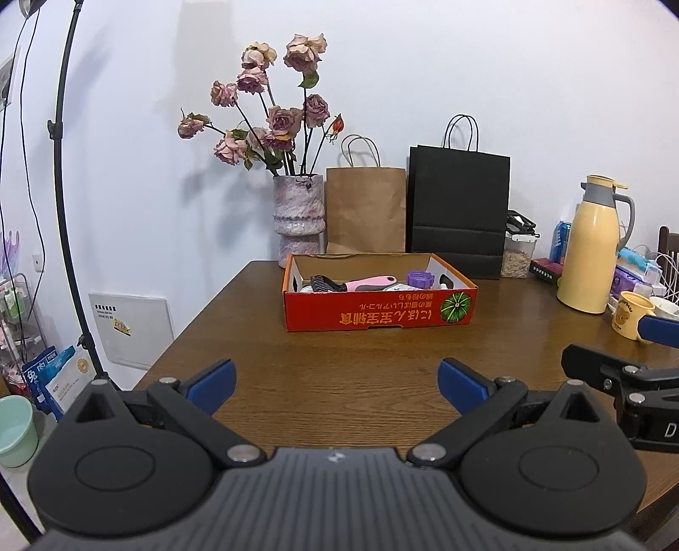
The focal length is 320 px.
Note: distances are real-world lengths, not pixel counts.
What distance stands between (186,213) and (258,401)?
2.440 feet

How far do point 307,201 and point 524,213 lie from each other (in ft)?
2.104

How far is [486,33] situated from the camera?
2.079 ft

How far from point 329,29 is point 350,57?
0.373 ft

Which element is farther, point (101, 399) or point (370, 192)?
point (370, 192)

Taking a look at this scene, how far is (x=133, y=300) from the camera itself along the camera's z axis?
992 mm

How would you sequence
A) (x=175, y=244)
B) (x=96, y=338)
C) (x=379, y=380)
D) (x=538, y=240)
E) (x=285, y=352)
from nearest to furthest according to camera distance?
1. (x=379, y=380)
2. (x=285, y=352)
3. (x=538, y=240)
4. (x=175, y=244)
5. (x=96, y=338)

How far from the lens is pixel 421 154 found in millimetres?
698

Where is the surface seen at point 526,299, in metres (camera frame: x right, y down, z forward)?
(0.439, 0.037, 0.646)

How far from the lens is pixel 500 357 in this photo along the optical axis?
1.418ft

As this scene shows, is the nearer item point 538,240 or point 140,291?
point 538,240

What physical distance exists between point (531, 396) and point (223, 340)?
46.5 centimetres

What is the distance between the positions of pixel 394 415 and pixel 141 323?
3.473 feet

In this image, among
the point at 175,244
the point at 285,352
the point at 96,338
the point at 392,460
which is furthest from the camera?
the point at 96,338

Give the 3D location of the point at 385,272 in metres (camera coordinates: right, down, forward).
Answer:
(0.111, -0.024, 0.726)

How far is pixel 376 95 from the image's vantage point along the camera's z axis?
0.740 m

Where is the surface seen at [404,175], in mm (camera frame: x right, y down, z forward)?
(170, -277, 768)

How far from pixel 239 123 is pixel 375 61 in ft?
1.369

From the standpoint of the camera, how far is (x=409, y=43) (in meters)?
0.674

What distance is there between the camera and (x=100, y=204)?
2.889 feet

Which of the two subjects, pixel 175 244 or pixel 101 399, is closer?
pixel 101 399

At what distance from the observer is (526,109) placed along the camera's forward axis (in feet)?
2.321

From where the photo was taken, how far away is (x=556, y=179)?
77.3 centimetres
